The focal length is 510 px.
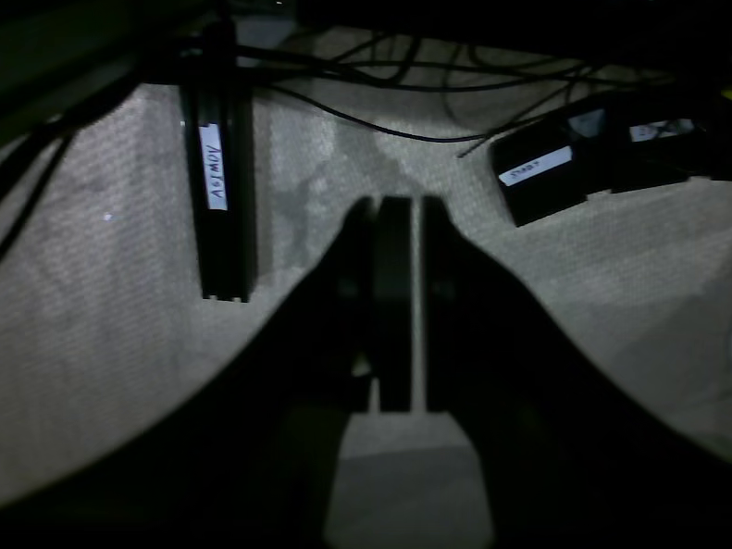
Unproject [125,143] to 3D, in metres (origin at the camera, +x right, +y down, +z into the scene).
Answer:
(-0.242, -0.135, 0.555)

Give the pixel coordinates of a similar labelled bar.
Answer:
[217, 186]

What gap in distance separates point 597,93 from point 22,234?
63.9 cm

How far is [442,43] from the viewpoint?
1.629 ft

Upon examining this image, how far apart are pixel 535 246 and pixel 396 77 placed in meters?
0.25

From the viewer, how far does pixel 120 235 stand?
618 millimetres

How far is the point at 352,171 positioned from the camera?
57.3cm

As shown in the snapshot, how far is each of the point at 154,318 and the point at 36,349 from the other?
160mm

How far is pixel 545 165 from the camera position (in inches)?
20.23

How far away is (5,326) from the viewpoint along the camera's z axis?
689 mm

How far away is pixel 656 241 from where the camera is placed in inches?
22.56

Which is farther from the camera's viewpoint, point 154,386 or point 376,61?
point 154,386

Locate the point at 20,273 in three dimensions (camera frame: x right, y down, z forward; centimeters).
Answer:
(-39.1, -0.2, 64.4)

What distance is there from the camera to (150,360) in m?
0.72

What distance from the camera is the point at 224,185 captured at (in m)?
0.56

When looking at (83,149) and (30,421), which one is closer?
(83,149)

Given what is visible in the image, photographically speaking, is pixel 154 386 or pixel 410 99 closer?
pixel 410 99

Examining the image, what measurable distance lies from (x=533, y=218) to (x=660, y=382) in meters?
0.35
